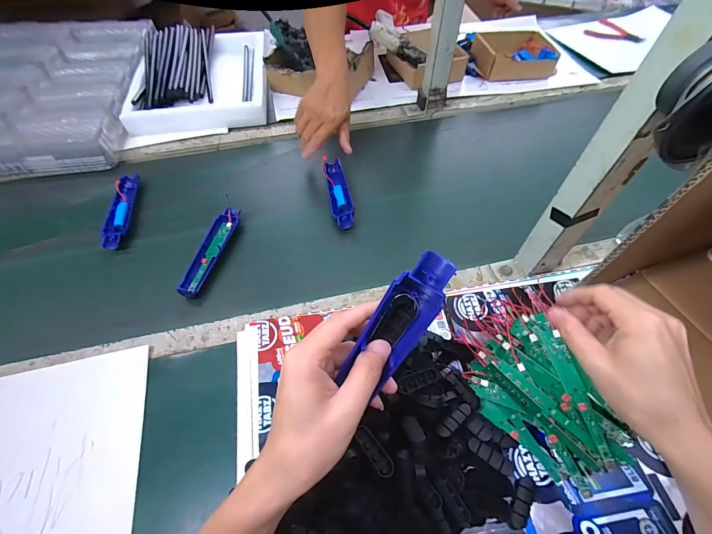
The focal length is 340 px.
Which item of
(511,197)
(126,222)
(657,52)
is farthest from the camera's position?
(511,197)

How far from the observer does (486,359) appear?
0.424 m

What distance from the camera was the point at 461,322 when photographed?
1.506 feet

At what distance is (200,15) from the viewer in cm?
193.9

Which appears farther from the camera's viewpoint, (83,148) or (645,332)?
(83,148)

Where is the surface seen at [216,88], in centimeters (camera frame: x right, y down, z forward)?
(-32.2, -41.2, 78.7)

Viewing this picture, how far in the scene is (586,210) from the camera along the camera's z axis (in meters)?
0.395

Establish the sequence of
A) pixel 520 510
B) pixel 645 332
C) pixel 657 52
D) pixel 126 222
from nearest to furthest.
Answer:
pixel 645 332 < pixel 657 52 < pixel 520 510 < pixel 126 222

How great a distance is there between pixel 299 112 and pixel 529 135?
46.1cm

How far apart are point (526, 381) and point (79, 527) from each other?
20.09 inches

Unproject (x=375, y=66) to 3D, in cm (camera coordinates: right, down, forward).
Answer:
(5.0, -51.9, 88.2)

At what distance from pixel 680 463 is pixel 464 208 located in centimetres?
50.0

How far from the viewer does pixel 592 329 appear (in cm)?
32.7

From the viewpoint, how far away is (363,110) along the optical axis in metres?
0.771

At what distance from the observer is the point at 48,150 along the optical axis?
64.9 cm

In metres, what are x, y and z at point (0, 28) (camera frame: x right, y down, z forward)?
(-0.941, -0.631, 0.902)

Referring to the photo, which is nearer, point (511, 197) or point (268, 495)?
point (268, 495)

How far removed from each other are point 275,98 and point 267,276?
0.486 metres

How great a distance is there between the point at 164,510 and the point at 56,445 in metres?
0.155

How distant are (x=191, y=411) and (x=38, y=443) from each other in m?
0.171

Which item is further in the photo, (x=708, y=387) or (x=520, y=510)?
(x=708, y=387)

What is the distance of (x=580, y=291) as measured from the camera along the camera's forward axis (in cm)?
31.1

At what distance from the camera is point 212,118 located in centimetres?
73.5
